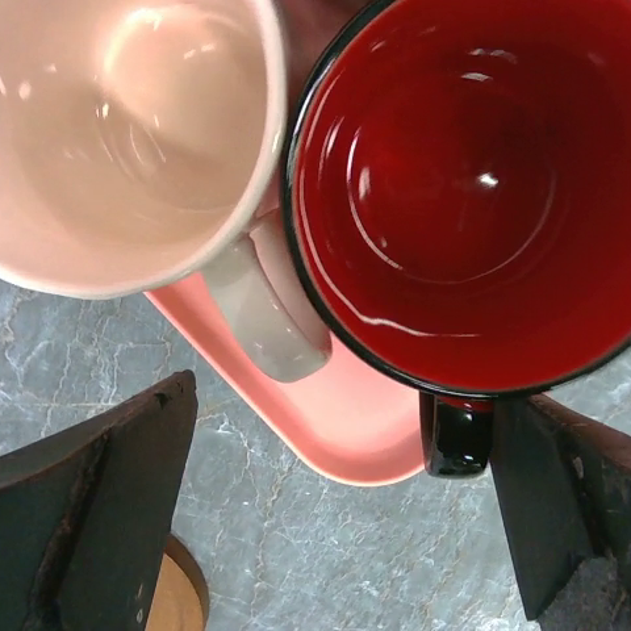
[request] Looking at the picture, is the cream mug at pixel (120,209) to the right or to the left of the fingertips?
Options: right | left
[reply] left
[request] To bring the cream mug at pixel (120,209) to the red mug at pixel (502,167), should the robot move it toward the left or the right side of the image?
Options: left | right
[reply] right
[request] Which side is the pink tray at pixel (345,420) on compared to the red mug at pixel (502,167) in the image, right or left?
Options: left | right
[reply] left
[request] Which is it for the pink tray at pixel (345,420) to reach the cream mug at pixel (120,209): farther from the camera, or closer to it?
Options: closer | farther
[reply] closer
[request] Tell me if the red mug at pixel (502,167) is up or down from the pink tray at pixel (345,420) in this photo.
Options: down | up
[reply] up
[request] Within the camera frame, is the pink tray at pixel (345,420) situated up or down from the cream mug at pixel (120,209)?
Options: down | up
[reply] down
